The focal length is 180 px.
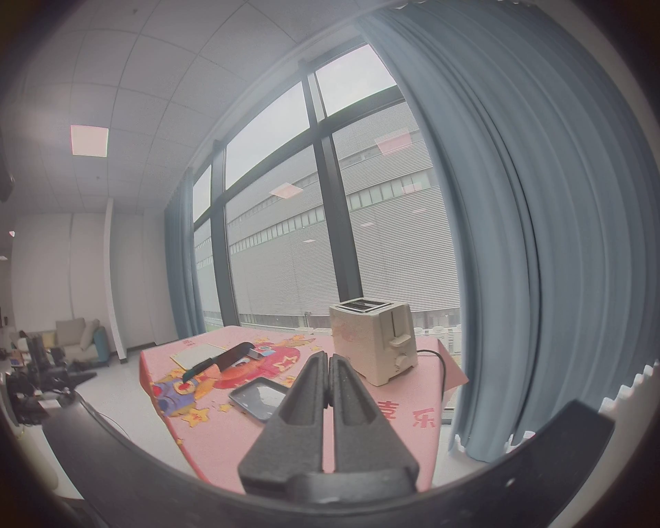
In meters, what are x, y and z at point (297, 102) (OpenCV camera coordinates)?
(-0.289, -1.450, 1.251)

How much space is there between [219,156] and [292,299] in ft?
6.83

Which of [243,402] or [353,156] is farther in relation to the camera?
[353,156]

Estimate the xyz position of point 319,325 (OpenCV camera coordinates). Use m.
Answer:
(-0.071, 0.439, 1.244)

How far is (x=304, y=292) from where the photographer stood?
129.9 centimetres

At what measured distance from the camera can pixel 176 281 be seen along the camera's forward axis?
2.20 metres

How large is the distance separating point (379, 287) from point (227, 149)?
8.148 ft

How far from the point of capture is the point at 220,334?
0.88 m

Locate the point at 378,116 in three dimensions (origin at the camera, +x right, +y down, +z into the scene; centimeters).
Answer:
(29.8, -90.3, 87.3)

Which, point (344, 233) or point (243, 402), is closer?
point (243, 402)

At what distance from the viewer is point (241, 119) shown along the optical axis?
1604mm

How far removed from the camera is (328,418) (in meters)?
0.25

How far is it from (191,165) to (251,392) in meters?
3.07

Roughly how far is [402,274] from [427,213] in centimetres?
33.8

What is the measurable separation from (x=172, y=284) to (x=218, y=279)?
1746mm

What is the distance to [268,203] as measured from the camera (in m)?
1.45

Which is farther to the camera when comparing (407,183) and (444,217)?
(407,183)

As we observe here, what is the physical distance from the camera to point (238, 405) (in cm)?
30.0

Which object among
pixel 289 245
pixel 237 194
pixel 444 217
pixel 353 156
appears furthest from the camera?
pixel 237 194

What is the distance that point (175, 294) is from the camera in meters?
2.37

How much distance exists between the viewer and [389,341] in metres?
0.35

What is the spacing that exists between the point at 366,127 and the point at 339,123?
203 millimetres

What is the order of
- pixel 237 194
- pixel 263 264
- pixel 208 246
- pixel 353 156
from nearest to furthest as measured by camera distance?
pixel 353 156
pixel 263 264
pixel 237 194
pixel 208 246
